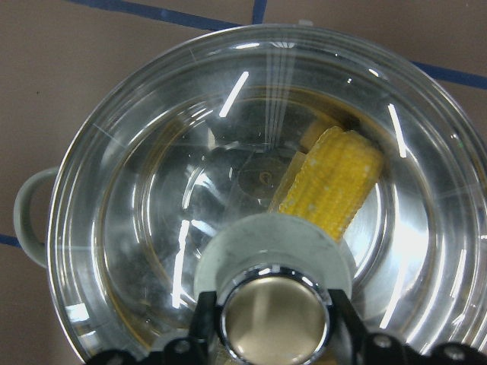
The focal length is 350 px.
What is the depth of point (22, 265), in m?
0.358
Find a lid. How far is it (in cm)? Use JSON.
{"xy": [136, 189], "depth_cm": 23.9}
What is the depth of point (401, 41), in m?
0.295
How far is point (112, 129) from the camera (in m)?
0.188
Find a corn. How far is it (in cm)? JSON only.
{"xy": [335, 183], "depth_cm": 22.9}
